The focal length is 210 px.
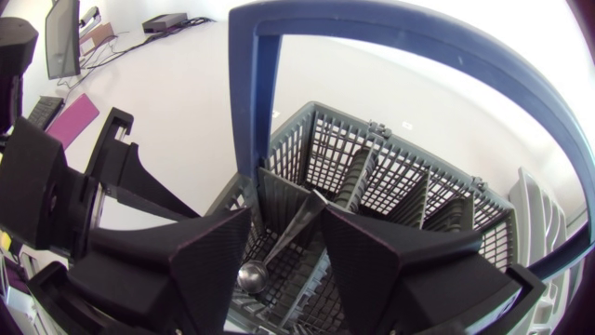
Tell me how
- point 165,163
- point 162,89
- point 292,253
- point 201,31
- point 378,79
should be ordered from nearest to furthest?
point 292,253
point 165,163
point 162,89
point 378,79
point 201,31

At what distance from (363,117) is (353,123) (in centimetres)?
19.4

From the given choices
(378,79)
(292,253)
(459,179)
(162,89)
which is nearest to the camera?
(459,179)

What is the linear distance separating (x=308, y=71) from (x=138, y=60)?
1.757 feet

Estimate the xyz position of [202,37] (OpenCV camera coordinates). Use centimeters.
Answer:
(-28.4, -38.9, 57.1)

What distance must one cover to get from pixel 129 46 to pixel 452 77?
1.179 m

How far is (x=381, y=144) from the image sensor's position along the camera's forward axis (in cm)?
15.6

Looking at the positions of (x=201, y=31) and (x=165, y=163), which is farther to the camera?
(x=201, y=31)

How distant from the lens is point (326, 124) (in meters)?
0.175

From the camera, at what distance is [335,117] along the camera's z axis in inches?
6.53

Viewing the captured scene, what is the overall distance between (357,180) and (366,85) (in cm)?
32.9

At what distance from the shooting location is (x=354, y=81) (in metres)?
0.408

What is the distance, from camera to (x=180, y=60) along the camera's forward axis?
46.7 centimetres

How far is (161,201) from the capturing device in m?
0.112

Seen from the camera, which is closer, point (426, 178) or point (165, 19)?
point (426, 178)

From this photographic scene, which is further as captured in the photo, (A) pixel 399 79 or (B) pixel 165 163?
(A) pixel 399 79

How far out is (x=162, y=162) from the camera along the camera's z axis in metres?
0.263

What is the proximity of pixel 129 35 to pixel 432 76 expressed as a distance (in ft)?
4.427

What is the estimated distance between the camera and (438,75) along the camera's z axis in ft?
1.475

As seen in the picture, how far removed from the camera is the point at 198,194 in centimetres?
23.8

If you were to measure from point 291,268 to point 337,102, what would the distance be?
278 millimetres

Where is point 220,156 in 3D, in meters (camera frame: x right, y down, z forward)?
(-0.092, 0.000, 0.274)

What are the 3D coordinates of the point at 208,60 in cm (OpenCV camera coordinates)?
(-19.8, -23.8, 45.5)
